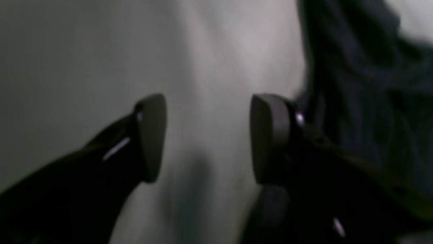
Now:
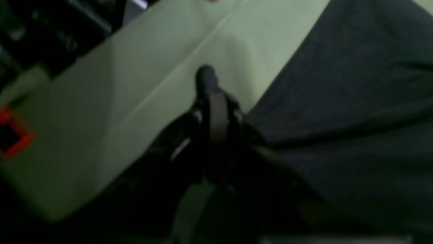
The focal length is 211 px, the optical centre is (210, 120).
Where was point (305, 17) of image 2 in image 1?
out of view
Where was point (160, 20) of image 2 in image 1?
out of view
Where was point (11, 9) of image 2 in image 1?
out of view
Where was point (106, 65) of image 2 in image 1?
out of view
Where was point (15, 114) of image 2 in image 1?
out of view
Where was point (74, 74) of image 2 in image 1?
out of view
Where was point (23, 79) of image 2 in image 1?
out of view
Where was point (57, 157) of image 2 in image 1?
out of view
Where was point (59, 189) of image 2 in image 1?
out of view
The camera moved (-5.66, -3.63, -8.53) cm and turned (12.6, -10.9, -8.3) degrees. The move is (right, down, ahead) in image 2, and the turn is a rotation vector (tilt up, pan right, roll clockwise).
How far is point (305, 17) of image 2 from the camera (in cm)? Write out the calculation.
In image 1: out of view, so can't triangulate
Estimated depth ≈ 34.4 cm
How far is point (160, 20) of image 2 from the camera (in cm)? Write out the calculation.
In image 1: out of view, so can't triangulate
Estimated depth ≈ 31.3 cm
